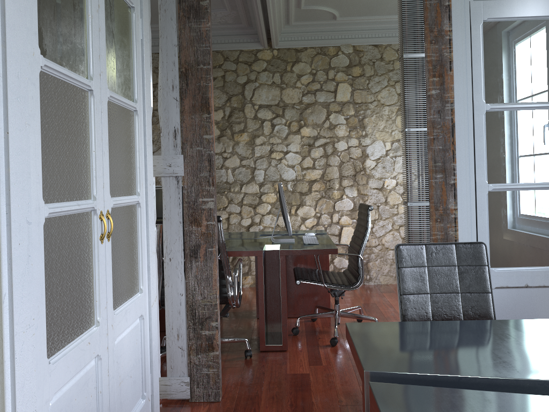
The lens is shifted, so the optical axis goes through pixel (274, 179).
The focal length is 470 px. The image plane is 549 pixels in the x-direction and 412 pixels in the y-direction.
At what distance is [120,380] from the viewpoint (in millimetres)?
1930

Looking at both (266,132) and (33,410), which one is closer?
(33,410)

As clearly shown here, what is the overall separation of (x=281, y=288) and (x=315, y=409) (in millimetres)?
999

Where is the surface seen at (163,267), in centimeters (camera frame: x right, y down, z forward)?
(-73, 58, 311)

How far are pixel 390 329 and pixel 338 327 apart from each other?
2.25 meters

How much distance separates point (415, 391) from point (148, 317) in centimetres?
142

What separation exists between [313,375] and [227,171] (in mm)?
3003

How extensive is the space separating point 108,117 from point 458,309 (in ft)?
5.73

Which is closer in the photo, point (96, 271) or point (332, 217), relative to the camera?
point (96, 271)

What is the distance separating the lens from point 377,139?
5498 millimetres

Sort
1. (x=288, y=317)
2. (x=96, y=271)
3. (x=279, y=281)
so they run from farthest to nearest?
(x=288, y=317) → (x=279, y=281) → (x=96, y=271)

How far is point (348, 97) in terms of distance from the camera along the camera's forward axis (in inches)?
218

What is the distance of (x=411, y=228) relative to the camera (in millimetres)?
2549

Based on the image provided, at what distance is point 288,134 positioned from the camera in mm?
5528

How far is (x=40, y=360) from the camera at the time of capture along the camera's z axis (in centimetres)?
131

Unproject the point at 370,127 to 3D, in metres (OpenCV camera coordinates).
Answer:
(1.12, -0.60, 5.50)

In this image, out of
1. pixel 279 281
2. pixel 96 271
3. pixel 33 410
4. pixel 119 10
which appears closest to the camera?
pixel 33 410

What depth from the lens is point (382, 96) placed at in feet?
18.1

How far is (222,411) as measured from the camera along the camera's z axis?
2563 millimetres

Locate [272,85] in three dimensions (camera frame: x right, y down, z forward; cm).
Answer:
(-2, -110, 554)

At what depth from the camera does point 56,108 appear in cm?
147

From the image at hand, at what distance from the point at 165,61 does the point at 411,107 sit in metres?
1.39

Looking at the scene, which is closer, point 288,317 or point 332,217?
point 288,317
